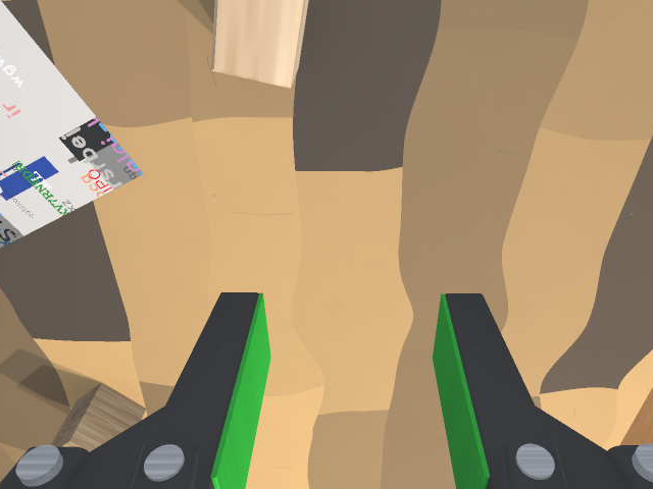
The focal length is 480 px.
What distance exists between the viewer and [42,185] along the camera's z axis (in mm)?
241

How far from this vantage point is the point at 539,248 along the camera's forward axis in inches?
9.79

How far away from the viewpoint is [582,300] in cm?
26.7

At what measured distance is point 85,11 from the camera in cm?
19.7

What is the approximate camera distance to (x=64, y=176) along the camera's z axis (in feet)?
0.781

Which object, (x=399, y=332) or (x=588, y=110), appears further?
(x=399, y=332)

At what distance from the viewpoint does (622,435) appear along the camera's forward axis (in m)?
0.336

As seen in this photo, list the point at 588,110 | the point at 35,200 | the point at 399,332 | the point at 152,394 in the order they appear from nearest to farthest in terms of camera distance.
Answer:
1. the point at 588,110
2. the point at 35,200
3. the point at 399,332
4. the point at 152,394

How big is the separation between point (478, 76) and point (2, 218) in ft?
0.789

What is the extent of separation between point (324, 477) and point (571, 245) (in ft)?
0.851

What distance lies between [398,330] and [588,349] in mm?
123

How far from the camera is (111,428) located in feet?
1.009

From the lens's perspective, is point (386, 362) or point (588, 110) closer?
point (588, 110)

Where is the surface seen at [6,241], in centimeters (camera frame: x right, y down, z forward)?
(-16.5, -0.1, 26.1)

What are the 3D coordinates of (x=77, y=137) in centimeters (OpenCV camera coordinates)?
(-11.3, -4.9, 22.6)

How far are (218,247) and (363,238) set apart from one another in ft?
0.252

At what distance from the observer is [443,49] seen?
19.6 cm

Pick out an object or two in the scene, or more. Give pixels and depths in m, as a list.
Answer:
- block (258, 39): 0.166 m
